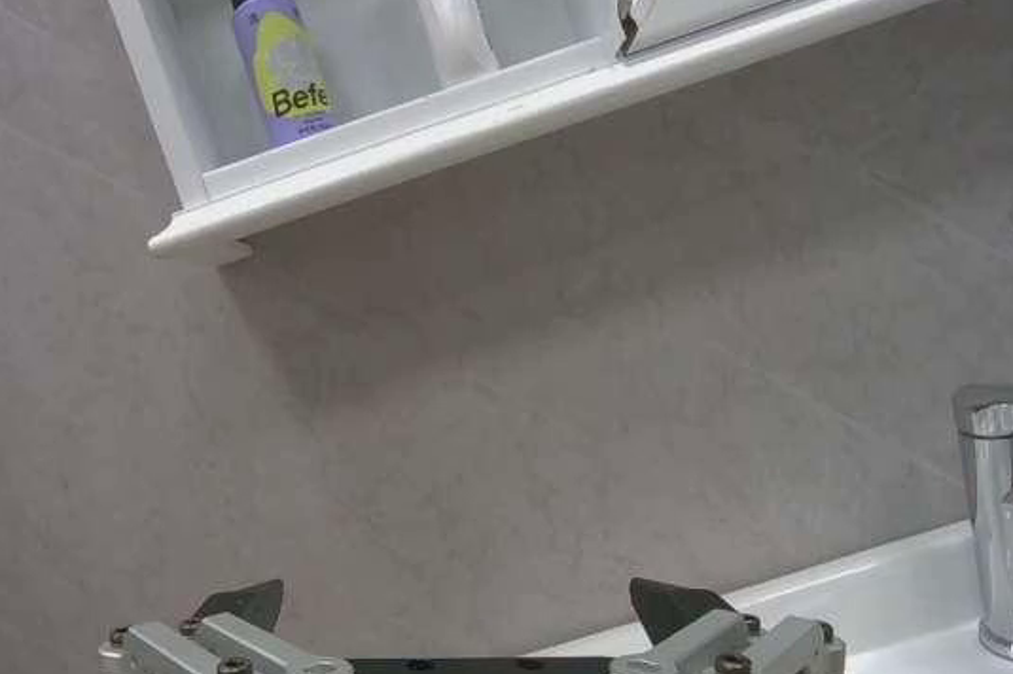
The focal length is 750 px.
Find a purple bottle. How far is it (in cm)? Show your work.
Position in the image: (275, 55)
Opposite edges: (242, 56), (307, 34)
Apparent size = sqrt((307 - 242)^2 + (56 - 34)^2) = 69 px
Physical size ≈ 3.2 cm
Depth = focal length * physical size / apparent size = 750 * 3.2 / 69 = 34.8 cm
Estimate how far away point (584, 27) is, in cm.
35.4
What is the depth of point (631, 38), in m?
0.307
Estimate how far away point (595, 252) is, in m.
0.404
